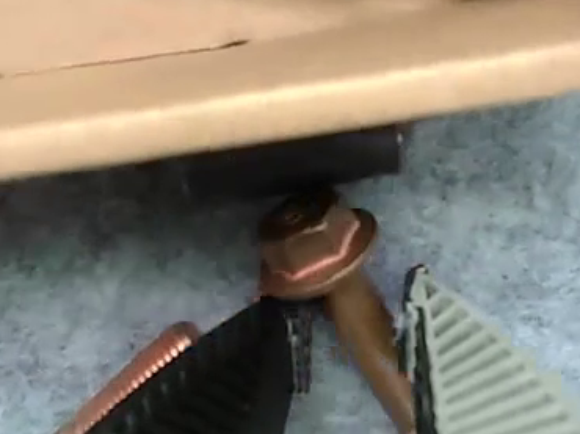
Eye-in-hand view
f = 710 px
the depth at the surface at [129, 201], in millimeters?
The range from the camera to the surface at [129, 201] is 124mm.

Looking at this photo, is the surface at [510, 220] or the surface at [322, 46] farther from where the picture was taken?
Of the surface at [510, 220] and the surface at [322, 46], the more distant from the viewpoint is the surface at [510, 220].

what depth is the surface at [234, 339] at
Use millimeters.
The distance between the camera and the surface at [234, 339] comes out to 113mm.

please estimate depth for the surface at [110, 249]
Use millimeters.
Looking through the camera, the surface at [110, 249] is about 127mm away.

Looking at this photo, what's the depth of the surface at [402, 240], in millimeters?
The range from the camera to the surface at [402, 240] is 126mm.

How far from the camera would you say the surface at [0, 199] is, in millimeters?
The image puts the surface at [0, 199] at a depth of 124mm.

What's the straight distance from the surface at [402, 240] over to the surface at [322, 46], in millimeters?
A straight line from the surface at [402, 240] to the surface at [322, 46] would be 45mm long.

